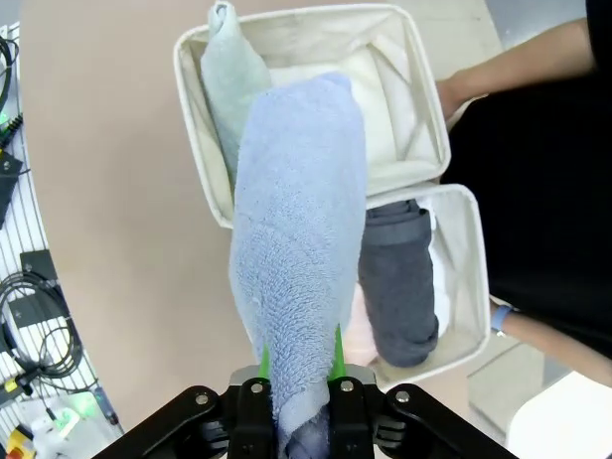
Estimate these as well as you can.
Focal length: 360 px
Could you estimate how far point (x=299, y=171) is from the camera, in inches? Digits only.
6.4
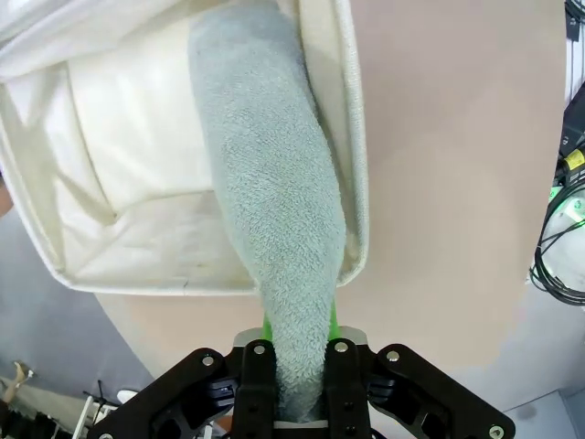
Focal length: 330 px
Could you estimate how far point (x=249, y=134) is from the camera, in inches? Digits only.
6.0
